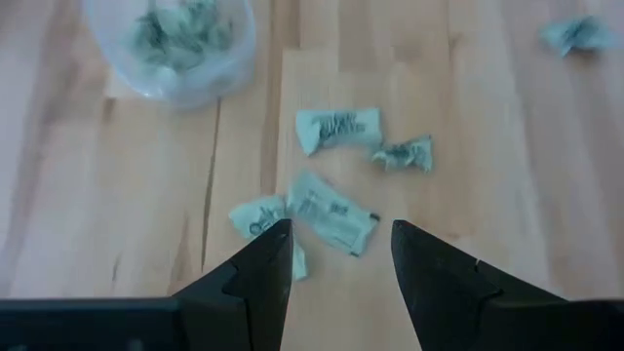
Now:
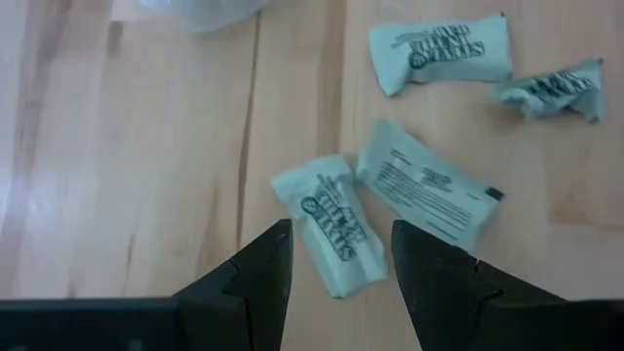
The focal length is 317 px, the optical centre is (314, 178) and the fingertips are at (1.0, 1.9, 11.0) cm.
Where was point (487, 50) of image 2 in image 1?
[367, 128]
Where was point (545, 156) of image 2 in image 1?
[402, 193]
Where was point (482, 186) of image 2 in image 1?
[366, 213]
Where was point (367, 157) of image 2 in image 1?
[293, 195]
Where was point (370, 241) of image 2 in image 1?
[296, 251]
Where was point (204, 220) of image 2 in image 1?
[176, 245]
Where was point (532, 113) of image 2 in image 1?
[389, 167]
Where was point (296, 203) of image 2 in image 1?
[246, 227]
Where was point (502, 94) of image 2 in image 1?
[374, 155]
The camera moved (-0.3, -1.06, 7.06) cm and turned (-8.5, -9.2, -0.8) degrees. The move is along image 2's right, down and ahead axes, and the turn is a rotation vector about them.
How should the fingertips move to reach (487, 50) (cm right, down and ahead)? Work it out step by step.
Same point in image 1: (367, 128)
Lens distortion: small
Corrected for the turn = (367, 128) rotated by (8.5, 9.2, 0.8) degrees = (425, 76)
Shift in x = 425 - 487 = -62 px
Pixels from centre = 425 - 314 = 111 px
Depth = (focal length * move right - pixels from centre * move ahead) / shift = (317 * (-0.3) - 111 * 7.06) / (-62) = (-95.1 - 783.66) / (-62) = -878.76 / (-62) = 14.2 cm
Right of the camera ≈ 7.9 cm
Down from the camera ≈ -5.8 cm
From the fingertips = (right, down, depth) - fingertips = (7.9, -5.8, 14.2) - (1.0, 1.9, 11.0) = (6.9, -7.7, 3.2) cm
Between the fingers? no
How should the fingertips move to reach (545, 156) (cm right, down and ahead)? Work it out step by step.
Same point in image 1: (402, 193)
Lens distortion: small
Corrected for the turn = (402, 193) rotated by (8.5, 9.2, 0.8) degrees = (461, 147)
Shift in x = 461 - 545 = -84 px
Pixels from centre = 461 - 314 = 147 px
Depth = (focal length * move right - pixels from centre * move ahead) / shift = (317 * (-0.3) - 147 * 7.06) / (-84) = (-95.1 - 1037.82) / (-84) = -1132.92 / (-84) = 13.5 cm
Right of the camera = (x - centre x) * depth / focal length = (545 - 314) * 13.5 / 317 = 9.8 cm
Down from the camera = (y - centre y) * depth / focal length = (156 - 178) * 13.5 / 317 = -0.9 cm
From the fingertips = (right, down, depth) - fingertips = (9.8, -0.9, 13.5) - (1.0, 1.9, 11.0) = (8.8, -2.8, 2.5) cm
Between the fingers? no
